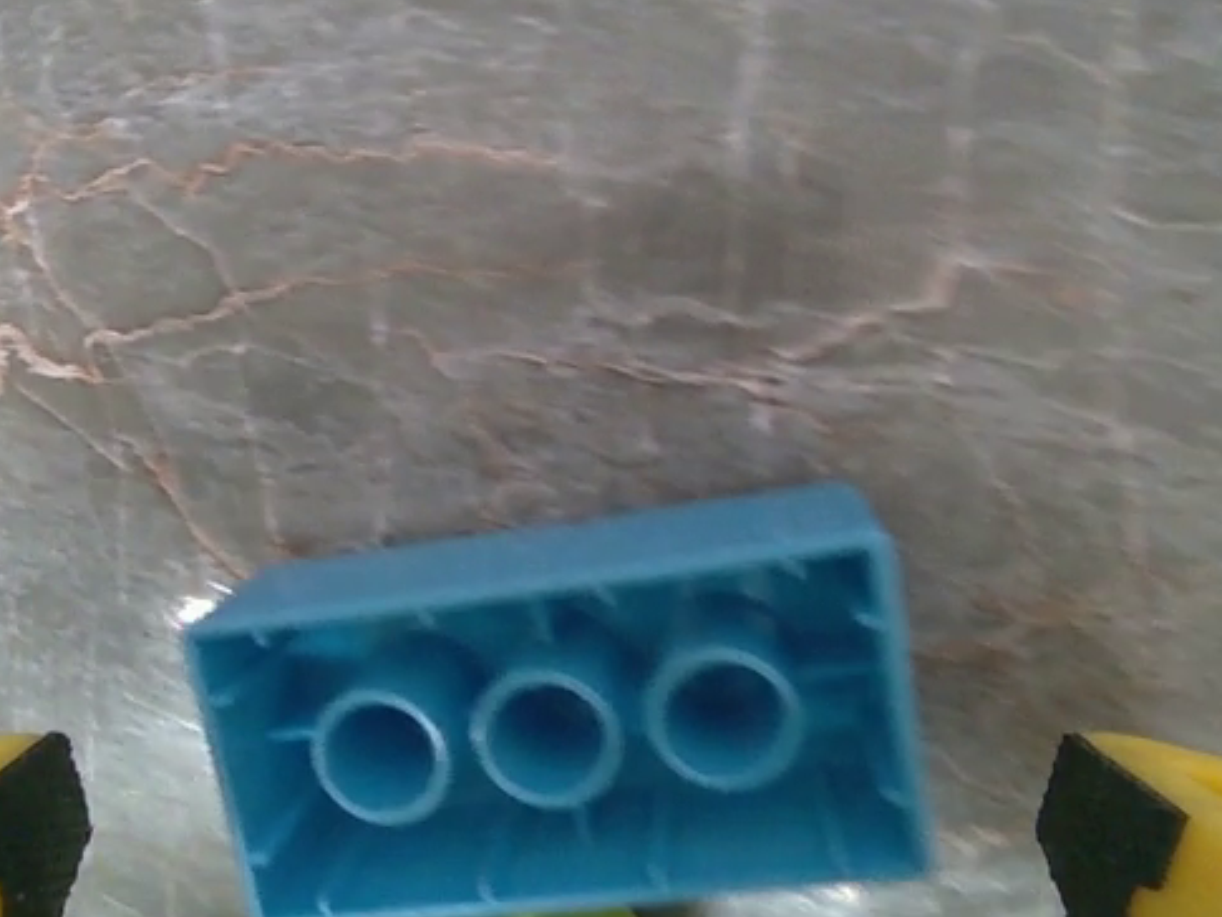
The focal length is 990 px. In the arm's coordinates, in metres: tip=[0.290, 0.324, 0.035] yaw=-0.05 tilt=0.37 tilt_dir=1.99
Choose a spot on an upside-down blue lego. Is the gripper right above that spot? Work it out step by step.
Upside-down blue lego: pixel (560, 734)
Going straight down, the gripper lands at: (560, 780)
Gap right in the image ≈ 0.000 m
Gap up in the image ≈ 0.004 m
Image right, in the arm's axes = (cos(yaw), sin(yaw)) = (cos(-0.05), sin(-0.05)) = (0.999, -0.050)
Image up, in the arm's axes = (-sin(yaw), cos(yaw)) = (0.050, 0.999)
Move = gap right × image right + gap up × image up = 0.000 × (0.999, -0.050) + 0.004 × (0.050, 0.999) = (0.000, 0.004) m
Goal = tip + move = (0.290, 0.324) + (0.000, 0.004) = (0.290, 0.328) m
Distance to move = √(0.000² + 0.004²) = 0.004 m
Lined up (within 0.02 m)? 0.004 < 0.02, so yes
